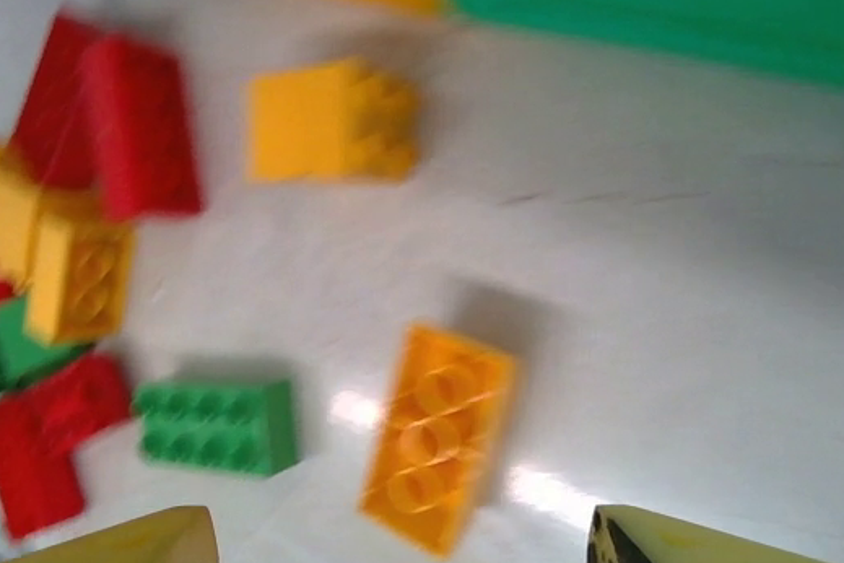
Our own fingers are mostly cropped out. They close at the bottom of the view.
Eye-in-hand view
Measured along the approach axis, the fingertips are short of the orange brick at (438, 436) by 3.1 in.
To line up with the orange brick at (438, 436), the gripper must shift right.
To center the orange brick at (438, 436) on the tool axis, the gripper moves 0.5 in right and 1.7 in down.
